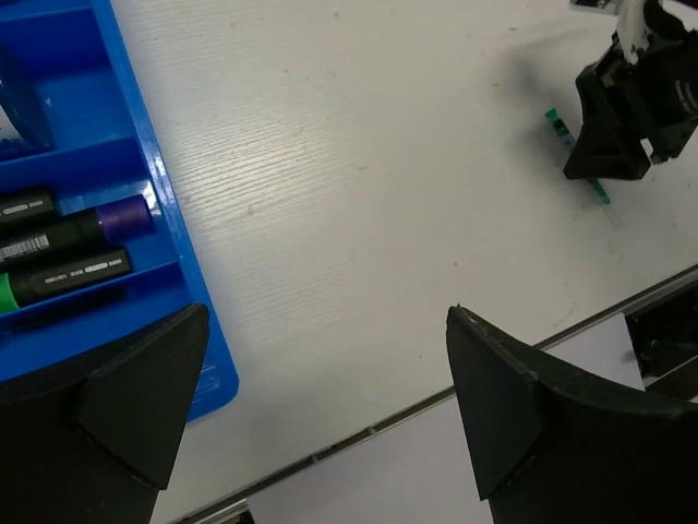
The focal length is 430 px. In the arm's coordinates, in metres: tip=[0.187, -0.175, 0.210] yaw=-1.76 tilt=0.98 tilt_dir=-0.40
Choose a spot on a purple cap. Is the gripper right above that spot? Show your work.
Purple cap: at (124, 218)
Going straight down, the gripper lands at: (260, 302)
Error right in the image ≈ -0.098 m
Error up in the image ≈ 0.059 m
Image right, in the arm's axes = (cos(yaw), sin(yaw)) = (cos(-1.76), sin(-1.76)) = (-0.188, -0.982)
Image up, in the arm's axes = (-sin(yaw), cos(yaw)) = (0.982, -0.188)
Move = error right · image right + error up · image up = -0.098 · (-0.188, -0.982) + 0.059 · (0.982, -0.188) = (0.076, 0.085) m
Target = tip + move = (0.187, -0.175) + (0.076, 0.085) = (0.263, -0.090) m
Length of the move = √(0.076² + 0.085²) = 0.114 m
Lined up (within 0.02 m)? 0.114 ≥ 0.02, so no
